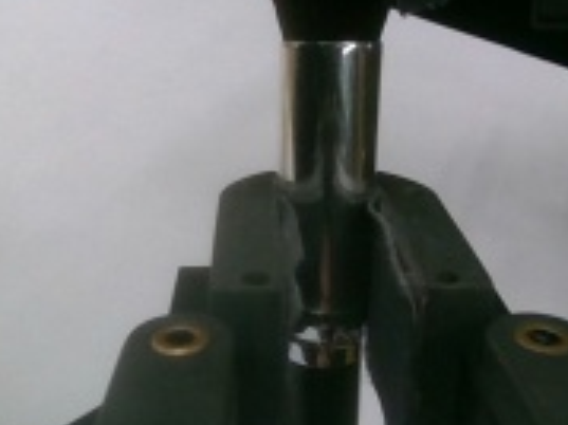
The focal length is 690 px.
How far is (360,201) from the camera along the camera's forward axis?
8.9 cm

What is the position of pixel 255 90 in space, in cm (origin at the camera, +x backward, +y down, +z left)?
(-42.3, -7.6, 1.8)

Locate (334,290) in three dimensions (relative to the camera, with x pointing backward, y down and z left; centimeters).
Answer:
(-9.0, 1.0, -0.6)

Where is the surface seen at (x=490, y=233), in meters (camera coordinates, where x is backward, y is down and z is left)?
(-0.356, 0.010, -0.105)

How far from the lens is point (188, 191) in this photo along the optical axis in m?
0.338

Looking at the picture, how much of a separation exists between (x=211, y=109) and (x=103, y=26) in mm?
114

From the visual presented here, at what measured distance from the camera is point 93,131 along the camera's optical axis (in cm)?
36.1

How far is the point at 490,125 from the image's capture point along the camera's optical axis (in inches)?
17.25

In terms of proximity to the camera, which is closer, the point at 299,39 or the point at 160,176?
the point at 299,39

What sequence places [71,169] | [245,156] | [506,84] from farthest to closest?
[506,84], [245,156], [71,169]

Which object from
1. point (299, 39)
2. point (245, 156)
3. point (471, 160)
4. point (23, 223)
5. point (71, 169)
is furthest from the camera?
point (471, 160)

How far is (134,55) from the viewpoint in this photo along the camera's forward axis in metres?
0.429

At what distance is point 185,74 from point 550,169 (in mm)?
227

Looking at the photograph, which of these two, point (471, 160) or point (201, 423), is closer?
point (201, 423)

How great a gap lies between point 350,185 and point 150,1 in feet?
1.458

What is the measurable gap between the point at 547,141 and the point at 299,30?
1.268 ft

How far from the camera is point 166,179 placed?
342 mm

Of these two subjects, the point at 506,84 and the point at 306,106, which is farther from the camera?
the point at 506,84

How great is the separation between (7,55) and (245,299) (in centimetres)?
38.3

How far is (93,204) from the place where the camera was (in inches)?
12.50

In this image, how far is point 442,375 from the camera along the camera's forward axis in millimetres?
74

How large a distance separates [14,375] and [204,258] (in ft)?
0.310

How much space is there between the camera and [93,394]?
0.243 metres
